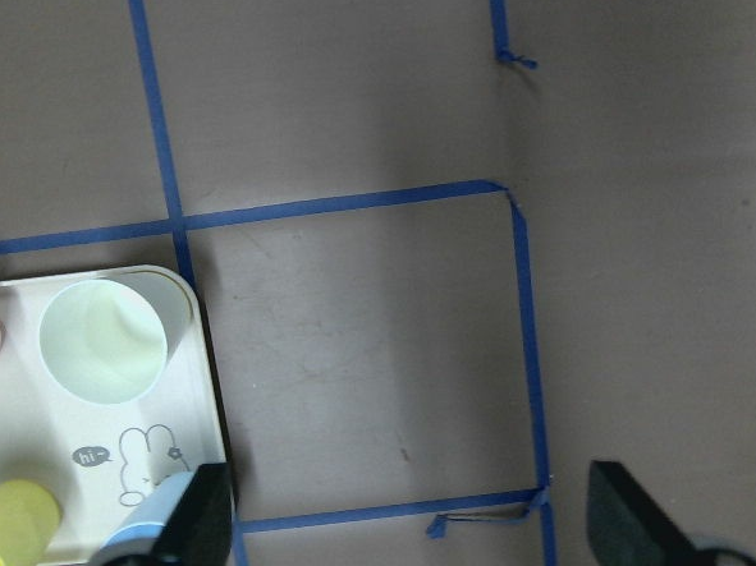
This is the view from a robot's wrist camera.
(1) Compute the x-y correction (gripper frame, no approach) needed to point the gripper at the cup near x=5, y=528. Measure in millimeters.
Solution: Left by 253 mm; down by 143 mm.
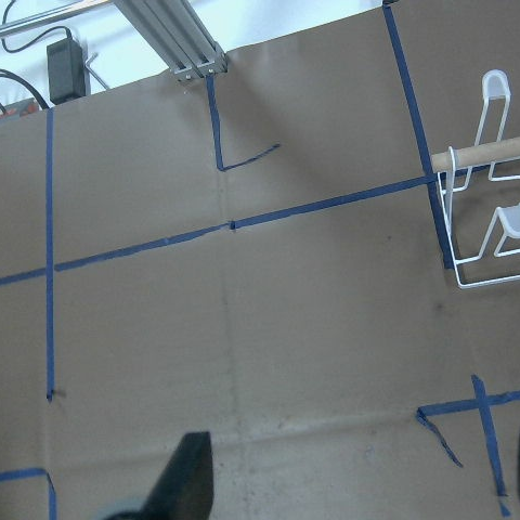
(2) Compute the x-y correction (gripper frame, no approach) needed to point the gripper at the rack near x=454, y=165. Measure in millimeters.
Solution: Right by 81 mm; up by 103 mm.
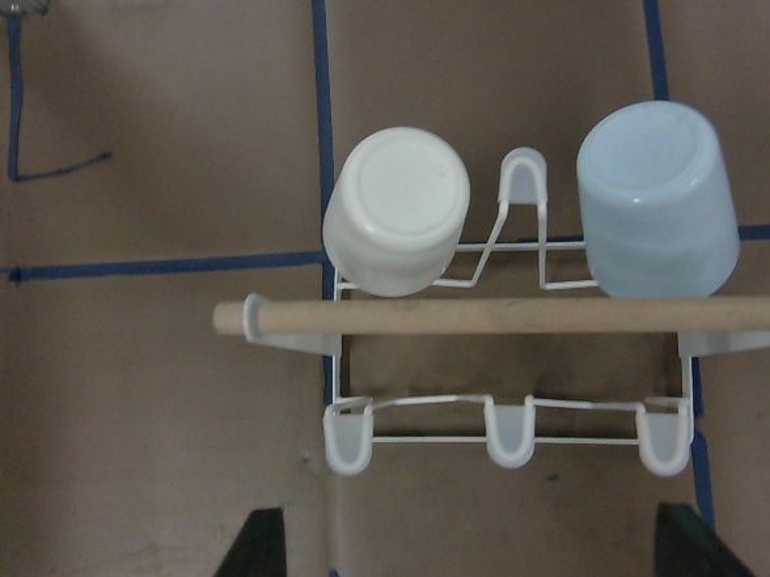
(3) Compute the x-y correction (gripper frame, no approach) needed to point the gripper at the cup near x=397, y=208. Measure in millimeters.
Solution: Left by 23 mm; up by 86 mm.
